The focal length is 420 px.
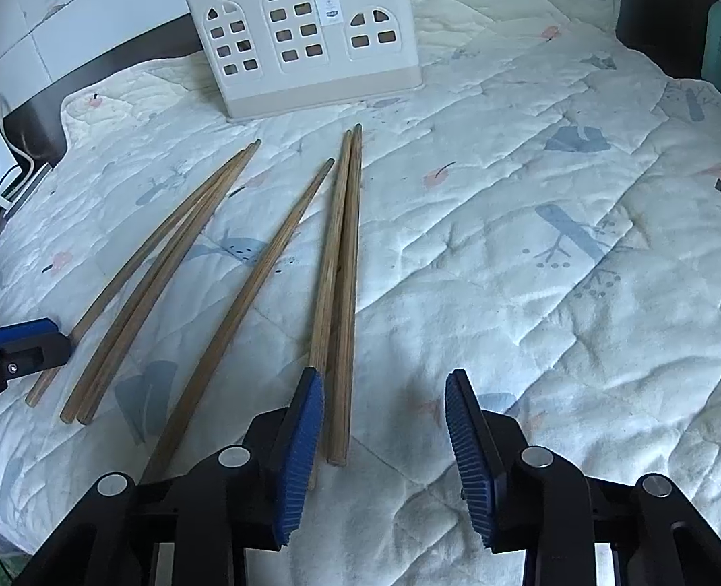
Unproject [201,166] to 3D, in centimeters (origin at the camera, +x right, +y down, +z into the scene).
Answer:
(-13.0, -10.1, 30.8)

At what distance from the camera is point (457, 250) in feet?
0.602

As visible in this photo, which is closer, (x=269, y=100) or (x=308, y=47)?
(x=308, y=47)

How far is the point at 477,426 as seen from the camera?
90 mm

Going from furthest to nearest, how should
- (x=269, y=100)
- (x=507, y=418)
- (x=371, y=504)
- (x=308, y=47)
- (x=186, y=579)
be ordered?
(x=269, y=100) > (x=308, y=47) > (x=371, y=504) > (x=507, y=418) > (x=186, y=579)

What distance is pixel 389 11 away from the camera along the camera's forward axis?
27.3cm

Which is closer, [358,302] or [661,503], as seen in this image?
[661,503]

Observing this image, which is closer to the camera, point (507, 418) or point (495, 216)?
point (507, 418)

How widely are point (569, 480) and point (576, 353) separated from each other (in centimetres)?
8.0

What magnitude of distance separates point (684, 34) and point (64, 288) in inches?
28.34

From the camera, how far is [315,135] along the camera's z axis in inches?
11.60

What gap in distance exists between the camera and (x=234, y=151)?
31.2 centimetres

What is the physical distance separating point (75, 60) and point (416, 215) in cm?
61.9

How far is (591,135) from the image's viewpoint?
0.223m

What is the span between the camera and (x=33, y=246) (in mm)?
311

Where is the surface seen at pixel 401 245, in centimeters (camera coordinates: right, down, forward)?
(1.9, -2.2, 19.5)

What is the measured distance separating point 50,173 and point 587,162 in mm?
638

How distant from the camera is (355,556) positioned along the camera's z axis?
0.109 m

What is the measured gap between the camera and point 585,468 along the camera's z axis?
0.107m

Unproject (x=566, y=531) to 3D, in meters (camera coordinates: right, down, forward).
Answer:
(0.034, 0.040, 0.055)

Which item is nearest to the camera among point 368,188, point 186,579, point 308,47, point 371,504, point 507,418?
point 186,579

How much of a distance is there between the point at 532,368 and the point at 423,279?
6.2 cm

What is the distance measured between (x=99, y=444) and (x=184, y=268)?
0.361 ft
